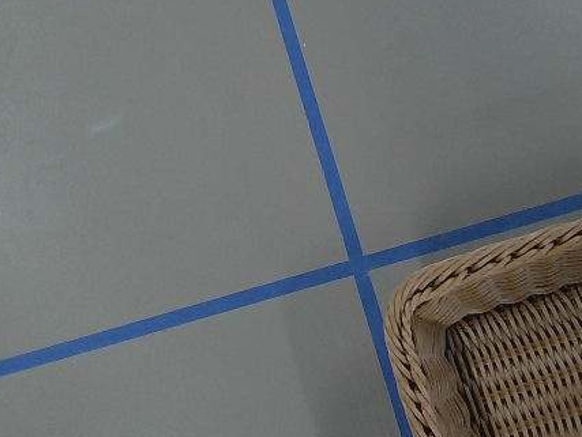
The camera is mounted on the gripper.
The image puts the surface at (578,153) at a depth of 16.4 inches.
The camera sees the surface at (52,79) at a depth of 18.0 inches.
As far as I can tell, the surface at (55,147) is 17.7 inches from the camera.
